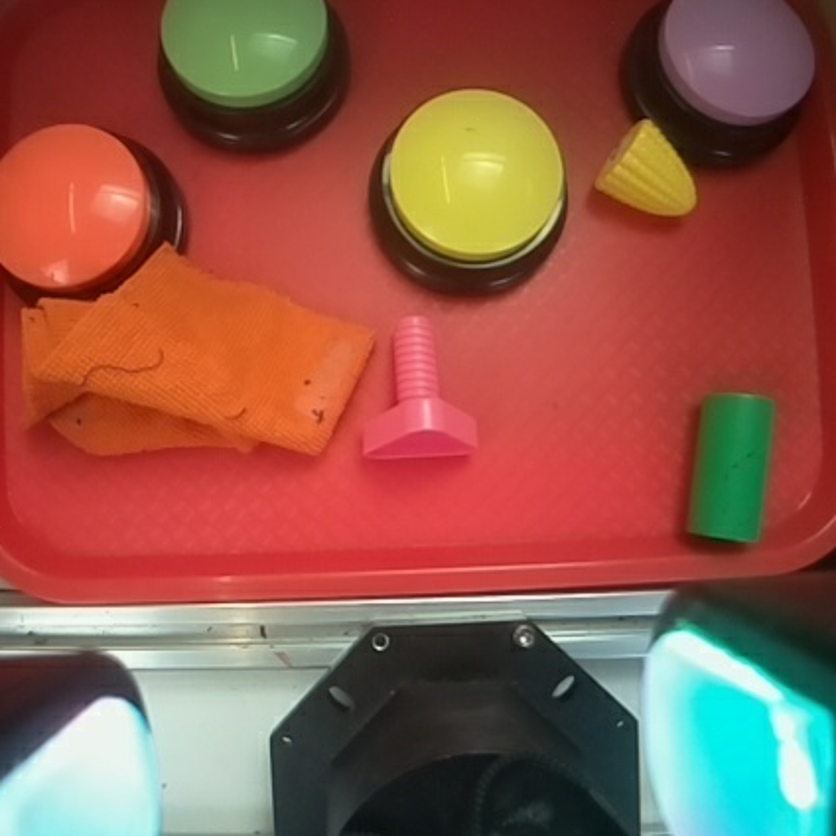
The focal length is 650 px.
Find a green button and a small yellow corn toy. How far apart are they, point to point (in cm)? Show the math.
Green button: pixel (249, 50), depth ≈ 27.9 cm
Small yellow corn toy: pixel (647, 172), depth ≈ 29.1 cm
Offset in the image plane ≈ 18.7 cm
Depth offset = 29.1 − 27.9 = 1.2 cm
Total distance = √(offset in the image plane² + depth offset²) = √(18.7² + 1.2²) = 18.7 cm
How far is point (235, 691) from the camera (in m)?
0.30
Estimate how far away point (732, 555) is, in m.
0.29
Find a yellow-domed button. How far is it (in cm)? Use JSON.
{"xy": [470, 182], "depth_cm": 27.6}
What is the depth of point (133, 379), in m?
0.27
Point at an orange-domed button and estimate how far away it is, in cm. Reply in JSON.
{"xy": [73, 209], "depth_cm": 27.4}
